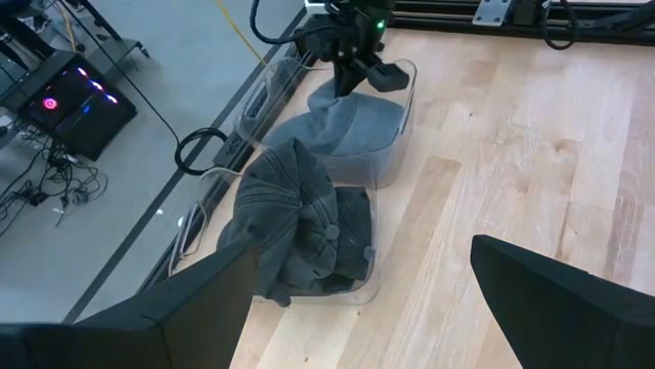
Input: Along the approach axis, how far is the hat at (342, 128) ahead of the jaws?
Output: 16.2 in
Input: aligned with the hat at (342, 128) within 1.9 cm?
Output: No
